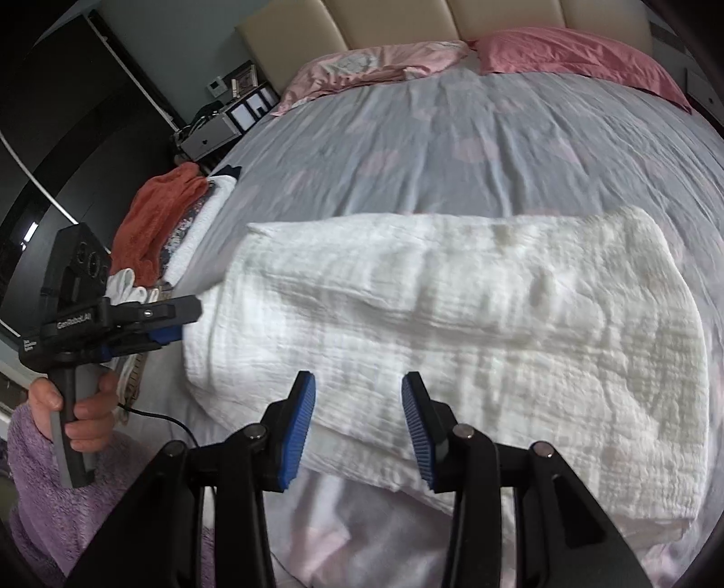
What depth does the camera see the spot at pixel [200, 438] at? (in cm) No need to be exact.

25 cm

Range to the orange towel at pixel [158, 212]? (in cm) No need to be exact.

41 cm

How far is the spot at pixel [363, 385] from where the picture was taken? (in cm) No need to be exact.

18 cm

Check if the spot at pixel [471, 365] is closer to camera than the bed at pixel [452, 135].

Yes

Need the closer of the spot at pixel [268, 76] and the spot at pixel [498, 132] to the camera.

The spot at pixel [498, 132]

What is the Euclidean distance between the orange towel at pixel [158, 212] and the bed at pixel [452, 135]? (in cm) No need to be exact.

54 cm

